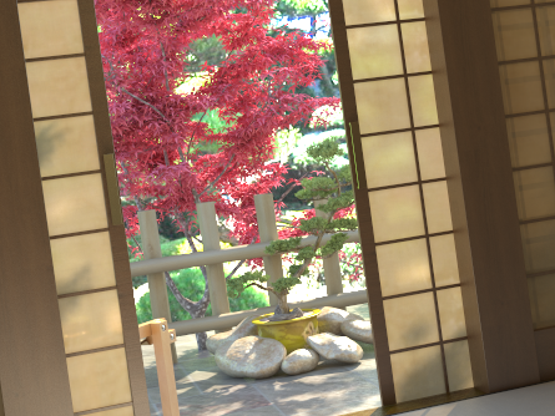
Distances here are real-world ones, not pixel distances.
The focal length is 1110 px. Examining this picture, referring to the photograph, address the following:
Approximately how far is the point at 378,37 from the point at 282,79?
2.88 meters

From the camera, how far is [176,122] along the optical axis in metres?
7.65

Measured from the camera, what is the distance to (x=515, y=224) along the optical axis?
16.3ft

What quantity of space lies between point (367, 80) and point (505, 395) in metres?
1.54

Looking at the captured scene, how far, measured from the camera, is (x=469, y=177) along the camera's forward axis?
492 cm

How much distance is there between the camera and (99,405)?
4810 millimetres

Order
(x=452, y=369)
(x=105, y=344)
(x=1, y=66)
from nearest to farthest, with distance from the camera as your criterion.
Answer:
(x=1, y=66) < (x=105, y=344) < (x=452, y=369)

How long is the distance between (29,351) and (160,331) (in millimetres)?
1147

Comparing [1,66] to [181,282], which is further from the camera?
[181,282]

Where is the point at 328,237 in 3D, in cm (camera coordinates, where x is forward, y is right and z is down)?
(756, 35, 20)

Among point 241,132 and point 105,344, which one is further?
point 241,132

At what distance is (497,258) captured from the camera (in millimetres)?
4956

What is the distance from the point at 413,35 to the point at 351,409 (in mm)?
1864

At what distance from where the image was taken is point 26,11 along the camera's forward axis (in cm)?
470

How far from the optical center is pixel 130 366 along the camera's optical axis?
4.82m

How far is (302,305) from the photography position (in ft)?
24.7

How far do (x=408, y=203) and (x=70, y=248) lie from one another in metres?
1.51

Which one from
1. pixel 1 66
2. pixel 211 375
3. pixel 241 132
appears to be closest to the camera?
pixel 1 66

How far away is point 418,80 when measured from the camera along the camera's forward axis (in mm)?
5069

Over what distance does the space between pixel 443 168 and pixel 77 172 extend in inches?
64.9

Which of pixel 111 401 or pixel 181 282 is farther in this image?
pixel 181 282

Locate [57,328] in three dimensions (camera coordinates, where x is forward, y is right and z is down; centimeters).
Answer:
(456, -88, 48)

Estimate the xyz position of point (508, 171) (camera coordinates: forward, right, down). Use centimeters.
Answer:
(495, 105, -17)
